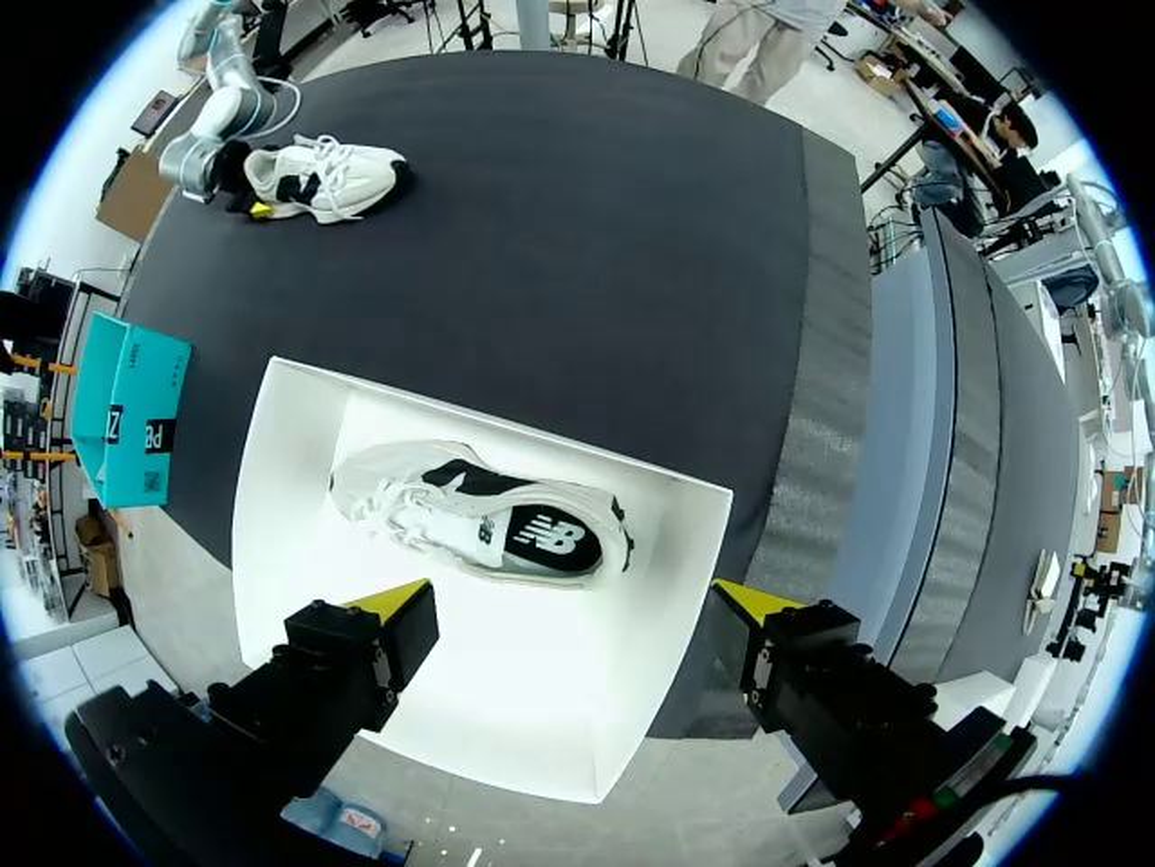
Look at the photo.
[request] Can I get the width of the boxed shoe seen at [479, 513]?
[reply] ~81 mm
